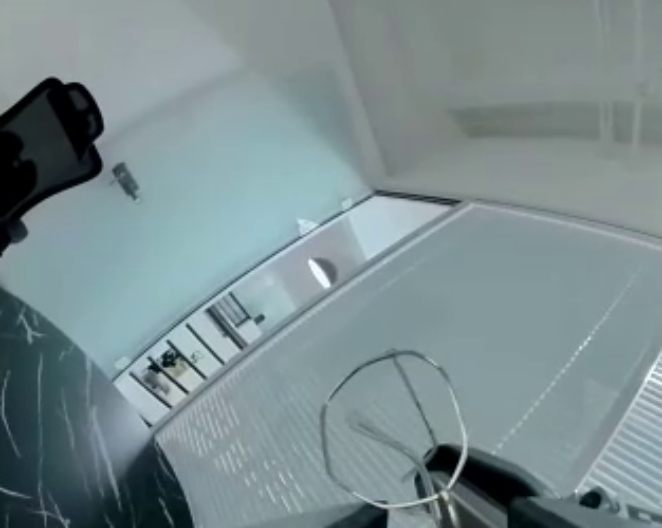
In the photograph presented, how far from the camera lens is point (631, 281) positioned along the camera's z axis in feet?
2.366

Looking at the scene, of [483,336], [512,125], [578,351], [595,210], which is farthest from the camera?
[512,125]

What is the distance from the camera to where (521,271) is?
100.5cm

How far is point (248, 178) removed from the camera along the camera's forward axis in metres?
2.243

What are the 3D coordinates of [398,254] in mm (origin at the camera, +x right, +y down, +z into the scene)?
(304, -50, 1486)

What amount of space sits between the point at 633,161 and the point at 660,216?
0.239 meters

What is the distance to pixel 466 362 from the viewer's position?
77.5 centimetres

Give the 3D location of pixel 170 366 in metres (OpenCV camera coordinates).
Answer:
(-1.331, 0.748, 2.567)

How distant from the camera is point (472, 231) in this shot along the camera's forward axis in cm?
139.9

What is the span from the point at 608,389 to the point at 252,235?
2192mm

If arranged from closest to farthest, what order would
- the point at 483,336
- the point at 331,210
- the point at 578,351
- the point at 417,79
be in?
the point at 578,351 < the point at 483,336 < the point at 417,79 < the point at 331,210

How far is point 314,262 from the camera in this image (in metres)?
2.719

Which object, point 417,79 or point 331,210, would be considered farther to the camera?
point 331,210

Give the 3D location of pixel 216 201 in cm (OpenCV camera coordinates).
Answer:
(-72.4, -40.1, 217.5)

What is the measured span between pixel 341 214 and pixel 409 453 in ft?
7.056

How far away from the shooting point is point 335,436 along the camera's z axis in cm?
78.0

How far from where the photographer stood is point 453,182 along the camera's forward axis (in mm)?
1862

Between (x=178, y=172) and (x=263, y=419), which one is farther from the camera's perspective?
(x=178, y=172)

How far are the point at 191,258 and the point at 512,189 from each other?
75.81 inches

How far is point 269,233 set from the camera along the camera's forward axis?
93.24 inches

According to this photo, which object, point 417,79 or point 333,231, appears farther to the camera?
point 333,231

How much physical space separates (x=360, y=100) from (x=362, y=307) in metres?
1.931

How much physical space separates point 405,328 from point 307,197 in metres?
1.641
